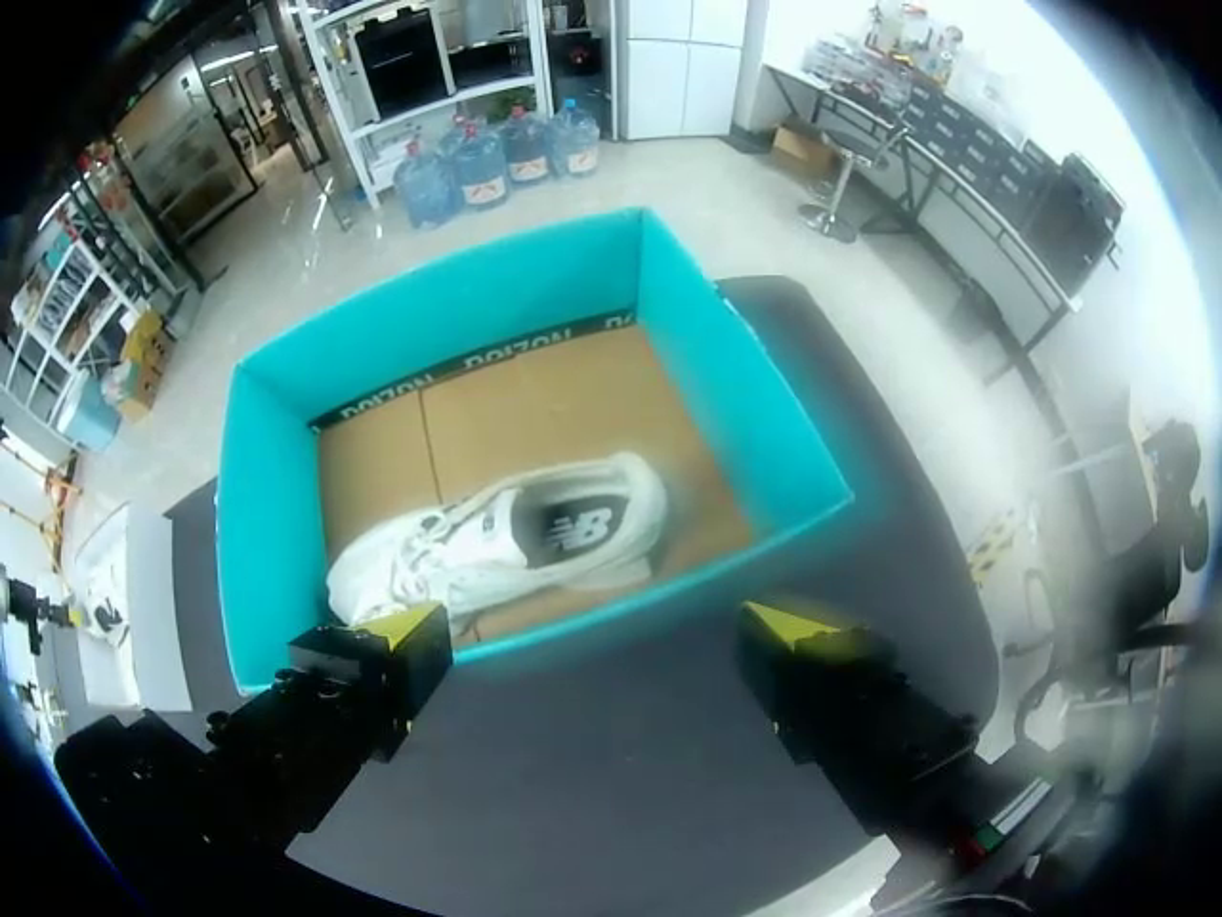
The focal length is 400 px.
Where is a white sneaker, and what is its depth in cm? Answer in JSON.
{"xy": [579, 526], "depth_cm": 29.5}
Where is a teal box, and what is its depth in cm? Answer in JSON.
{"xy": [510, 287], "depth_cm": 33.1}
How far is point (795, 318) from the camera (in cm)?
44.5
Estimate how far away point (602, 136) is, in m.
2.073
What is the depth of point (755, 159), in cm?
201.1
